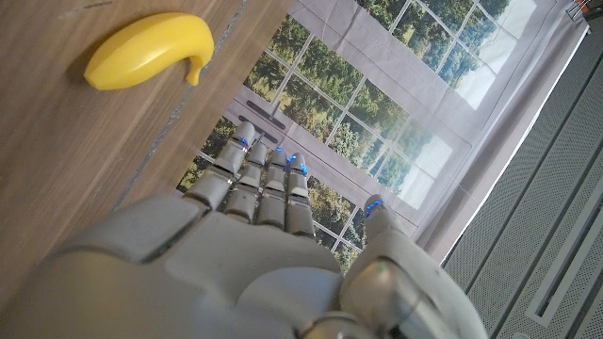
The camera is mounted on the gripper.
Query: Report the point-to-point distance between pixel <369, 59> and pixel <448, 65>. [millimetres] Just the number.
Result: 278
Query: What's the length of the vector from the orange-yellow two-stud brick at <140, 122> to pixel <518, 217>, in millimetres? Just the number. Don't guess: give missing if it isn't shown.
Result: missing
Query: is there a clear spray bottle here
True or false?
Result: false
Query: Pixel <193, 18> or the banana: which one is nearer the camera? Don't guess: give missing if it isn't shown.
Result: banana
